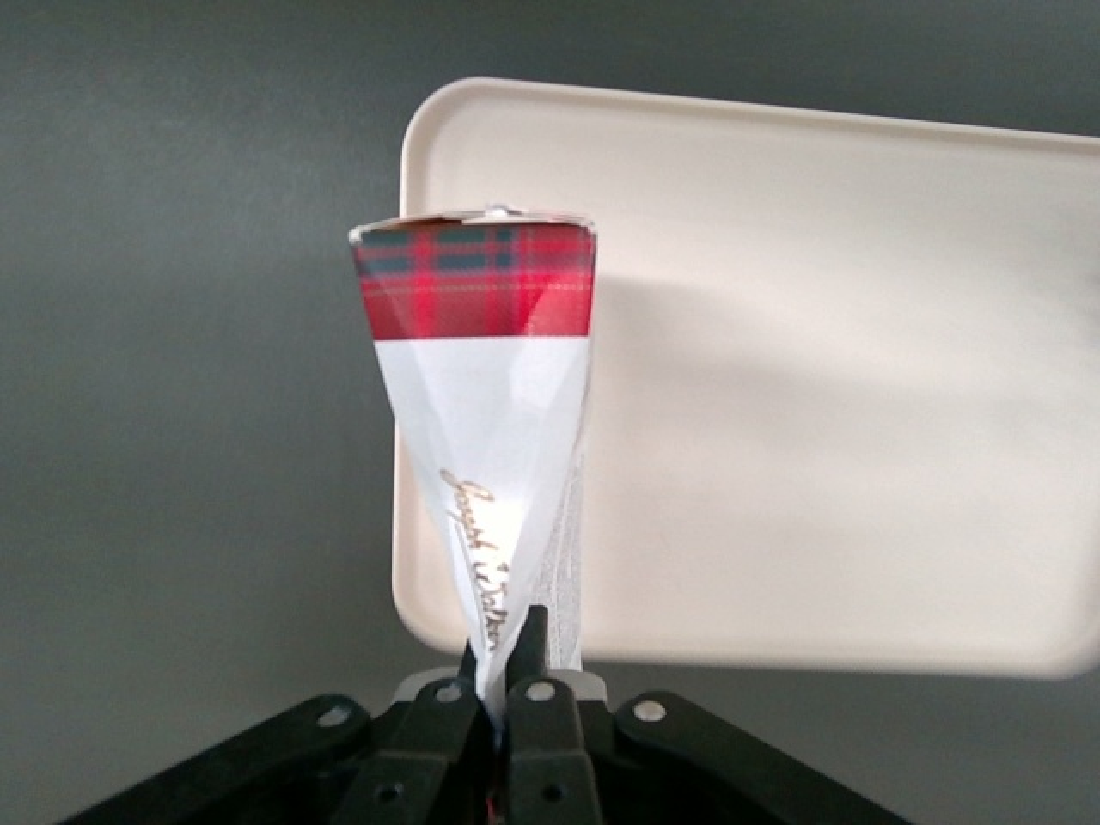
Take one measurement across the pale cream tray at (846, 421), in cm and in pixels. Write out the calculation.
True size ≈ 27.3 cm
Edge pixels: (742, 663), (761, 106)
Size in pixels = √((761 - 742)² + (663 - 106)²) = 557 px
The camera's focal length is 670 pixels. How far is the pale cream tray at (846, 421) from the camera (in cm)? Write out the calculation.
Depth = focal length · true size / size in pixels = 670 · 27.3 / 557 = 32.8 cm
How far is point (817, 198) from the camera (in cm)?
30.6
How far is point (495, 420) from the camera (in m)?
0.128
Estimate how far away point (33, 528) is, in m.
0.326
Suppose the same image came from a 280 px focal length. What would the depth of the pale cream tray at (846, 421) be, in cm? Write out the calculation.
Depth = focal length · true size / size in pixels = 280 · 27.3 / 557 = 13.7 cm
